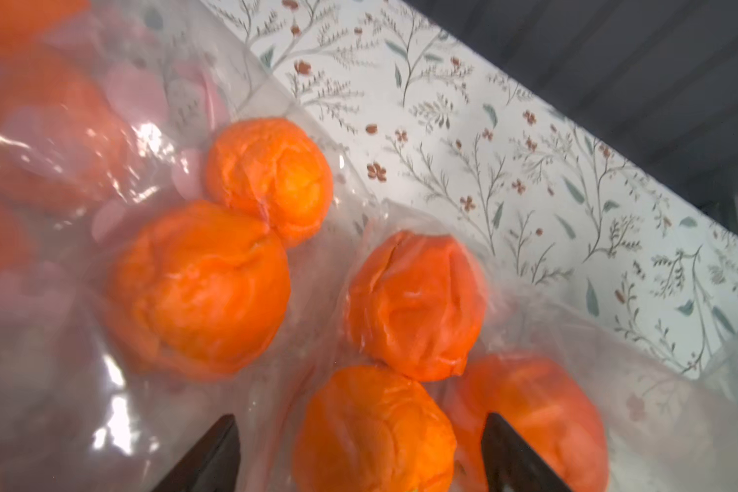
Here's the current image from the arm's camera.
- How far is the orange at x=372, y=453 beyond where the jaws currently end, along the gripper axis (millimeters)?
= 16
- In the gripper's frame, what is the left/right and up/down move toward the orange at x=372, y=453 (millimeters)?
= 5 right and 35 down
